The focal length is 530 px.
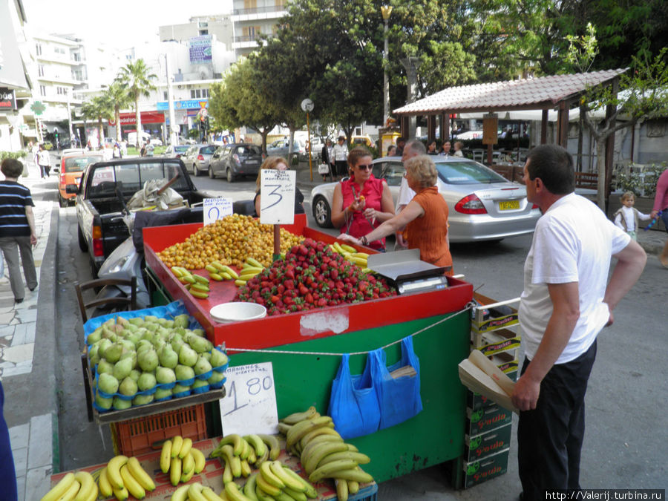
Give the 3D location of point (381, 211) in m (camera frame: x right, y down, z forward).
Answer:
(0.48, -0.39, 5.41)

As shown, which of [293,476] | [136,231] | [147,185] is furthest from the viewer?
[147,185]

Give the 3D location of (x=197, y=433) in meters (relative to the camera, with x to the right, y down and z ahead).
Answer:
(-0.69, 0.93, 2.71)

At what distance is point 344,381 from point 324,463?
502mm

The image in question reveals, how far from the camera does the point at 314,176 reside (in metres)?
25.3

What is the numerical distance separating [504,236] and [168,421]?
7923 millimetres

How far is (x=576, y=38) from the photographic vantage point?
12562 millimetres

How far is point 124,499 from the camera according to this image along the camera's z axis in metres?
2.28

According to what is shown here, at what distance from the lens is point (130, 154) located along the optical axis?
185 ft

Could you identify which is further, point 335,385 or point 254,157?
point 254,157

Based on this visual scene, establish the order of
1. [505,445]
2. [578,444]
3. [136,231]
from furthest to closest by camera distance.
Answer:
1. [136,231]
2. [505,445]
3. [578,444]

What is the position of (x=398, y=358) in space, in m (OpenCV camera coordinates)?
(0.38, 0.64, 3.14)

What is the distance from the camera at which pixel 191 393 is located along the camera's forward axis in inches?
99.1

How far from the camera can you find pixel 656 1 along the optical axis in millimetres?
15273

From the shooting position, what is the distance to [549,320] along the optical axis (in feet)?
7.94

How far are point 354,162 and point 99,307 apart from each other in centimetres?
308

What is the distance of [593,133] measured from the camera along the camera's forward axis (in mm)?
11633

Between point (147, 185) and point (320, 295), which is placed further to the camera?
point (147, 185)

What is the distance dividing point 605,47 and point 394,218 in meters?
16.8

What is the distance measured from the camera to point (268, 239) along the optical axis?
5.09 meters

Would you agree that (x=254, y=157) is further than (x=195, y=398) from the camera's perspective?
Yes

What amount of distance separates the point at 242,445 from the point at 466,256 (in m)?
7.69

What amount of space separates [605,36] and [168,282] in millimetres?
17532
